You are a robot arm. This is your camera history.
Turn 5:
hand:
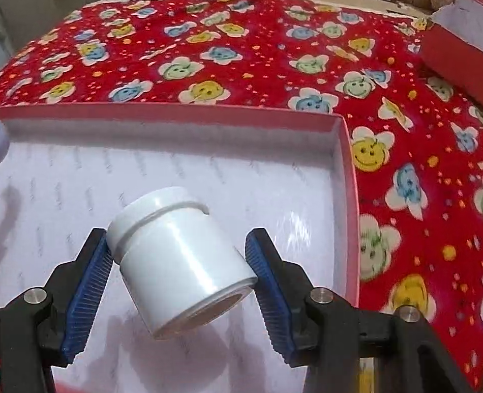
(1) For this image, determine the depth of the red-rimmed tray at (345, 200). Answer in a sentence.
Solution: The camera is 16.6cm from the red-rimmed tray at (345, 200).
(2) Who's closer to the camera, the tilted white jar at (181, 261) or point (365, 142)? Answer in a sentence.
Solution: The tilted white jar at (181, 261) is closest.
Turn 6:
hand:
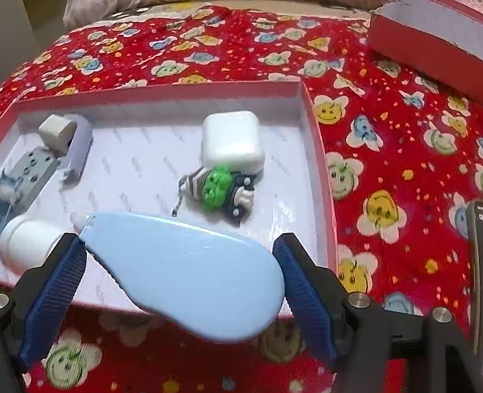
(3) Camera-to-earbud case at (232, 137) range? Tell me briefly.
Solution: Maybe 21.5cm.
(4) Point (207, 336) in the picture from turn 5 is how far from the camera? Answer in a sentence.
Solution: I'd estimate 14.9cm.
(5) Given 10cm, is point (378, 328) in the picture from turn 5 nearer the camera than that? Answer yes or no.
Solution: Yes.
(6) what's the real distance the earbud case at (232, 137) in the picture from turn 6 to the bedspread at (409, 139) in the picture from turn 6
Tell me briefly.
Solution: About 14.8cm, straight-line.
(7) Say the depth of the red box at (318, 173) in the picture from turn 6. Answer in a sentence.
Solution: It's 19.6cm away.
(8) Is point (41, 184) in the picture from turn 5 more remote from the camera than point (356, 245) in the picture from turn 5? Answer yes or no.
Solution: Yes.
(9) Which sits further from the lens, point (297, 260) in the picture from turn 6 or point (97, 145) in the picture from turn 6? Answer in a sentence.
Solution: Point (97, 145) in the picture from turn 6, it's more distant.
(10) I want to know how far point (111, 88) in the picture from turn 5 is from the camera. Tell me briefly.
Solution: 26.2cm.
